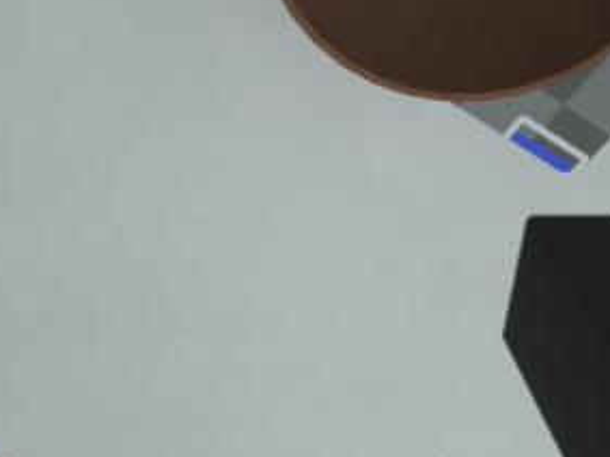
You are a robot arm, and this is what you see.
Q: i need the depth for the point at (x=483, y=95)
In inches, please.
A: 11.9 in
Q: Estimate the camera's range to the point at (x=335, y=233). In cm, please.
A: 37.9 cm
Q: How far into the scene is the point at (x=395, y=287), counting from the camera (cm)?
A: 39.7 cm
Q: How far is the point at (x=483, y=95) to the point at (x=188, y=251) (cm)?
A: 14.6 cm
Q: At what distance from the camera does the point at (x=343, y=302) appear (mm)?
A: 399 mm
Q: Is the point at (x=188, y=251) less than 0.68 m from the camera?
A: yes
